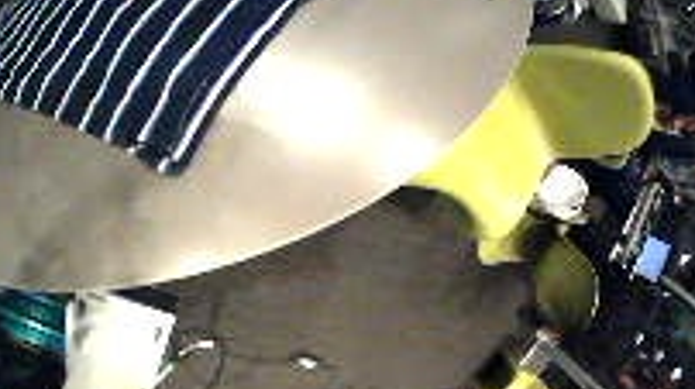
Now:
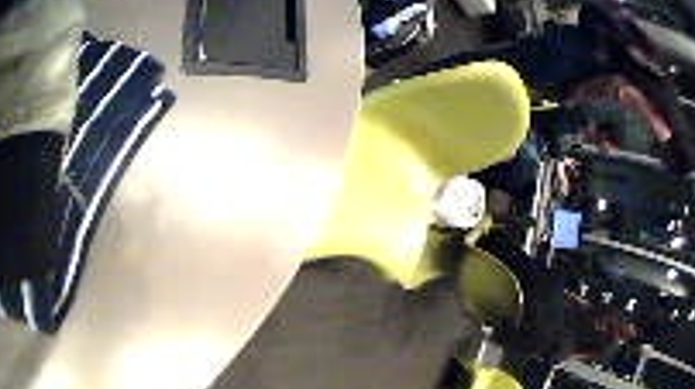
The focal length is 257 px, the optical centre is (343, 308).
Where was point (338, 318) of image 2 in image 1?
[410, 268]
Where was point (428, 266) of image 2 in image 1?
[509, 249]
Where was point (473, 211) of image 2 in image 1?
[573, 204]
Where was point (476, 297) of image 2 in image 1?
[550, 291]
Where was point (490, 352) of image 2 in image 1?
[537, 359]
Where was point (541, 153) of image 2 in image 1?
[645, 177]
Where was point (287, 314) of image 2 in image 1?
[363, 247]
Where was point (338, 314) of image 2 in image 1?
[411, 265]
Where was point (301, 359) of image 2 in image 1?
[362, 297]
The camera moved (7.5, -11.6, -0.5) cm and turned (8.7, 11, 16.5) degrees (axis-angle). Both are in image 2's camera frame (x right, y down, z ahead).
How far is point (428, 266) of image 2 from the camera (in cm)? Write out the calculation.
Same point in image 1: (509, 249)
Lens distortion: too large to triangulate
Estimated depth: about 159.8 cm
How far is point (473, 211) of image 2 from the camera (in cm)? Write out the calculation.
Same point in image 1: (573, 204)
Lens distortion: too large to triangulate
Estimated depth: about 133.0 cm
